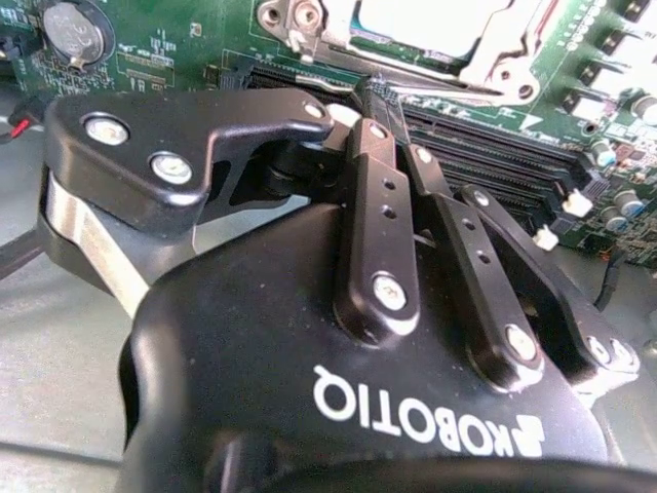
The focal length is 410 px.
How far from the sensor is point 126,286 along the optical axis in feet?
0.221

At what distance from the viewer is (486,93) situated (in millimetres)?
147

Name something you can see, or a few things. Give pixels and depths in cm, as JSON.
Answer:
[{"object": "cpu cover", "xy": [492, 63], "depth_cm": 13.6}]

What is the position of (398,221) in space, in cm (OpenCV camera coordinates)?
(1.4, -0.5, 8.0)

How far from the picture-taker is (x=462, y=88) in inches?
5.78

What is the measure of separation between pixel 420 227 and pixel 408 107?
2.97 inches

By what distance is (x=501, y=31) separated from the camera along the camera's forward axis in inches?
5.06

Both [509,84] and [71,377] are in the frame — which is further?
[509,84]

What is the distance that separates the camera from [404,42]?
0.433ft

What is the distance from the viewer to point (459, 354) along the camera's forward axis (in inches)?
2.67

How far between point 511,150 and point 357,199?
0.106m

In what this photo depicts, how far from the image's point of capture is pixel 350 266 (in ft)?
0.216

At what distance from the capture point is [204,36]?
0.143 m

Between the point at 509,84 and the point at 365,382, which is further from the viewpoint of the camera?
the point at 509,84

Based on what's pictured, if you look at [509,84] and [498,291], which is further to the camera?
[509,84]

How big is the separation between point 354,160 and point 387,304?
1.73 inches

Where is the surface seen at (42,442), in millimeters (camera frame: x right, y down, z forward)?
(-66, 45, 93)

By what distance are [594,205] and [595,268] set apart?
3.4 centimetres
